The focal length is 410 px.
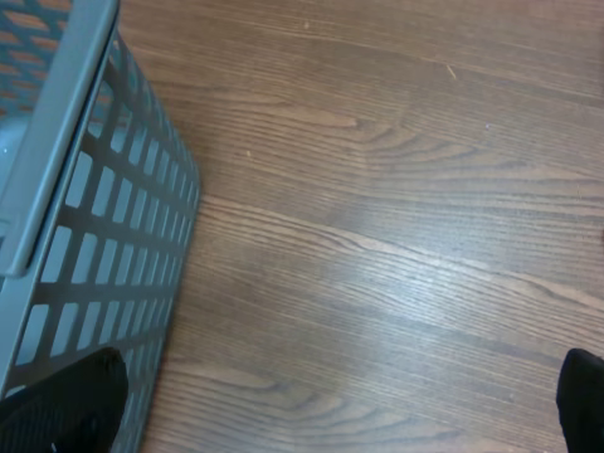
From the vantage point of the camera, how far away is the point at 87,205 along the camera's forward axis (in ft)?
0.706

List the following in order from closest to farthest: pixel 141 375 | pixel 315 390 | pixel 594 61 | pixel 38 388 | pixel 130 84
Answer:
1. pixel 38 388
2. pixel 141 375
3. pixel 130 84
4. pixel 315 390
5. pixel 594 61

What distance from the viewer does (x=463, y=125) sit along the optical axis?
43.2 centimetres

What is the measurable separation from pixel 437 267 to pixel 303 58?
10.75 inches

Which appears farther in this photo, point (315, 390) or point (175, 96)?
point (175, 96)

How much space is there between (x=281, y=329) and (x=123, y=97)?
26.2 cm

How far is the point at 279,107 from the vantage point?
453 mm

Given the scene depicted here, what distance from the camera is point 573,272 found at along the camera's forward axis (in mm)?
395

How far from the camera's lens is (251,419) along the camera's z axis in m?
0.399

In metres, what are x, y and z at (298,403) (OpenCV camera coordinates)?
(-0.002, 0.172, 0.398)

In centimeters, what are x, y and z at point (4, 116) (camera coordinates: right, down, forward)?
(-29.4, -10.9, 42.8)

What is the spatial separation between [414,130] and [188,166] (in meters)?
0.237

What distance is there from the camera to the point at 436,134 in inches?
17.03

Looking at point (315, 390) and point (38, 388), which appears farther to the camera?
point (315, 390)

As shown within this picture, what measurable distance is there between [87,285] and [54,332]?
0.106ft

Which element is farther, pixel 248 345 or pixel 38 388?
pixel 248 345

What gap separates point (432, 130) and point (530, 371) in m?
0.267

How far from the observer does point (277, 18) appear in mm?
473

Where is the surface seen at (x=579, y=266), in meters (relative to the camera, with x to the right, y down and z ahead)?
(0.285, 0.041, 0.395)

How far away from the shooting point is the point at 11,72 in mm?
362

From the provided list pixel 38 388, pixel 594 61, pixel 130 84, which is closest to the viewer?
pixel 38 388

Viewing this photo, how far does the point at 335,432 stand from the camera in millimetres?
390

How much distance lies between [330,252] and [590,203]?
0.920 ft
